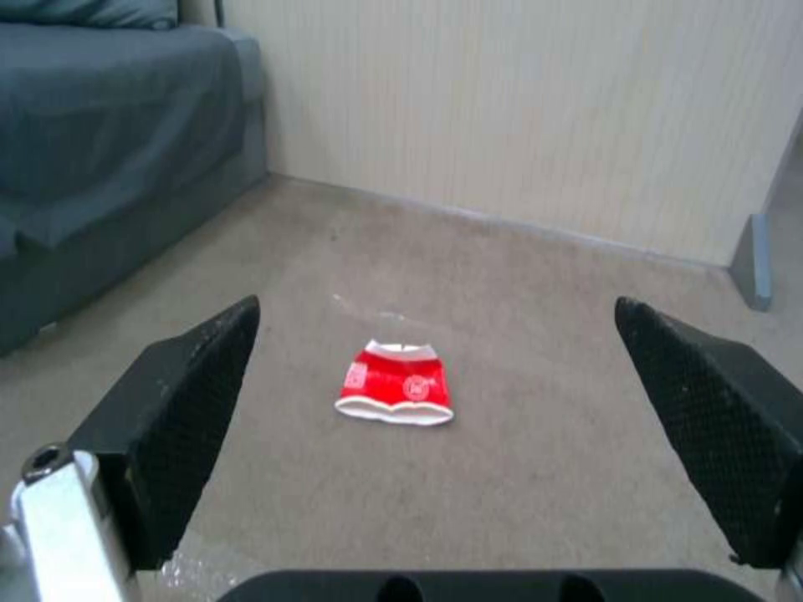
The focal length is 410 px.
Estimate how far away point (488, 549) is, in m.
0.457
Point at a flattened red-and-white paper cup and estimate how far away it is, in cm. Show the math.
Location: (396, 393)
Endpoints: (345, 379), (447, 387)
Size in the image = sqrt((447 - 345)^2 + (387 - 379)^2) = 102 px
True size: about 15.5 cm
Distance from the camera = focal length * true size / size in the image = 410 * 15.5 / 102 = 62.3 cm
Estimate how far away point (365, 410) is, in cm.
58.7
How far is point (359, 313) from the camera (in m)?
0.768
